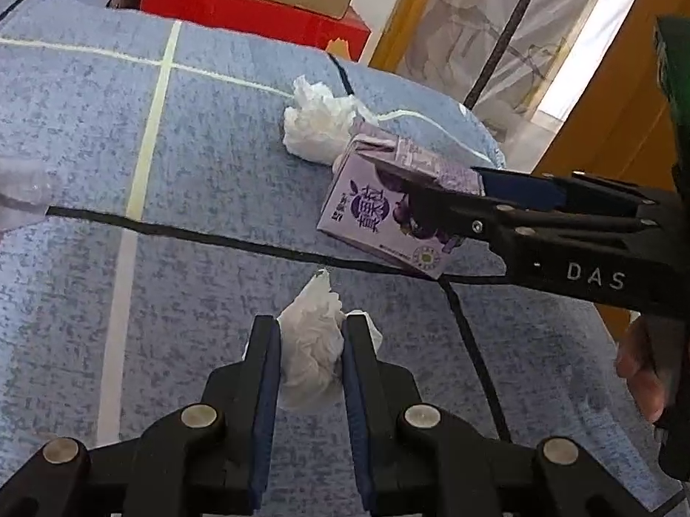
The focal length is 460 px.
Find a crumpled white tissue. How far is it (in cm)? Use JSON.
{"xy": [312, 346], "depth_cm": 12.3}
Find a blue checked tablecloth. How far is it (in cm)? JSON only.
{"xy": [21, 322], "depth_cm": 13.2}
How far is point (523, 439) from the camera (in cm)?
16.7
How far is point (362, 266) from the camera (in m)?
0.22
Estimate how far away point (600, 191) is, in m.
0.19
